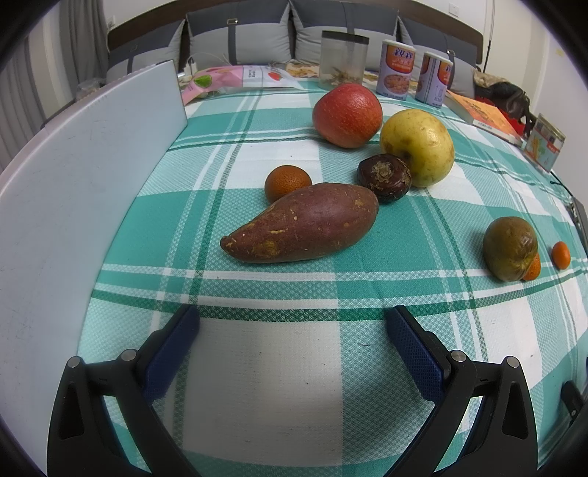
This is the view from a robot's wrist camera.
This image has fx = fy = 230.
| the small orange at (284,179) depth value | 136 mm |
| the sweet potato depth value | 111 mm |
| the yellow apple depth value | 137 mm |
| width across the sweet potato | 36 mm |
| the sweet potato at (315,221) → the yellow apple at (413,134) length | 108 mm |
